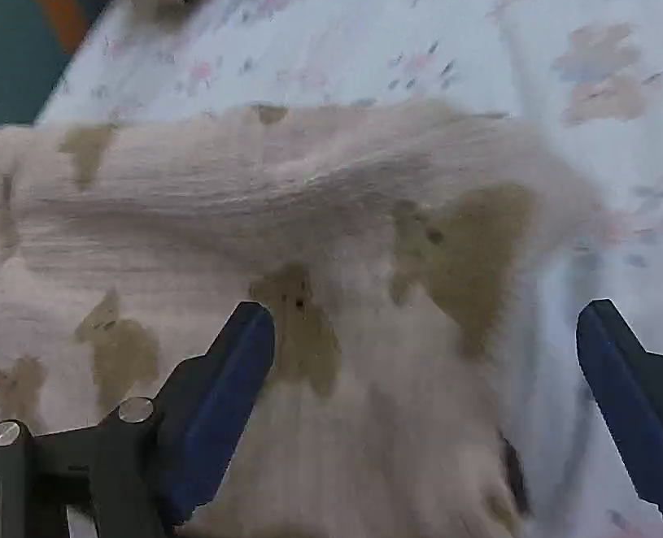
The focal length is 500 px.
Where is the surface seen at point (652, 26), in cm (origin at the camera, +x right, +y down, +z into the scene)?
(18.1, -13.5, 21.7)

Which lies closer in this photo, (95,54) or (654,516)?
(654,516)

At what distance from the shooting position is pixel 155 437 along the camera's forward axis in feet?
0.26

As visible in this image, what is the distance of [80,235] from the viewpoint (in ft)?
0.52

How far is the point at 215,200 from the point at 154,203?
0.074ft

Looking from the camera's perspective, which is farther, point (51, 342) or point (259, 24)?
point (259, 24)

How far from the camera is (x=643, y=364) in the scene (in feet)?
0.26

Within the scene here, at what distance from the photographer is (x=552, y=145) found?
0.22 m

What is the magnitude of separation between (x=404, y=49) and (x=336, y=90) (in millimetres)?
51

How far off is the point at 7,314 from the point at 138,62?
0.31m

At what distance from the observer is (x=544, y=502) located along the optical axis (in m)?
0.17

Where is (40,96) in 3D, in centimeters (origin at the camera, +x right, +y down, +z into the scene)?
(-29.1, -14.7, 40.5)

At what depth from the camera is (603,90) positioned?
21.8 cm

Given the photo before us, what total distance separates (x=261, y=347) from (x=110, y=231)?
77 millimetres

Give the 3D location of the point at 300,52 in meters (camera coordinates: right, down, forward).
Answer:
(-0.026, -0.152, 0.331)

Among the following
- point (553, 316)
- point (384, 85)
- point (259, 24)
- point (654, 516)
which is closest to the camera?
point (654, 516)

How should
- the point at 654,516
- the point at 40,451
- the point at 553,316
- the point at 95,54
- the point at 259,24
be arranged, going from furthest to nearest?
the point at 95,54
the point at 259,24
the point at 553,316
the point at 654,516
the point at 40,451

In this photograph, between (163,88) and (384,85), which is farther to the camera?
(163,88)

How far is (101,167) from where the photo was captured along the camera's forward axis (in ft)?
0.49

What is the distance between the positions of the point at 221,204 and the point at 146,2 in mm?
451

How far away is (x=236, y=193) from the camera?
0.423 feet

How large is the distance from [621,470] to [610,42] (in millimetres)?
223

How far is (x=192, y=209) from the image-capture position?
13.6 centimetres
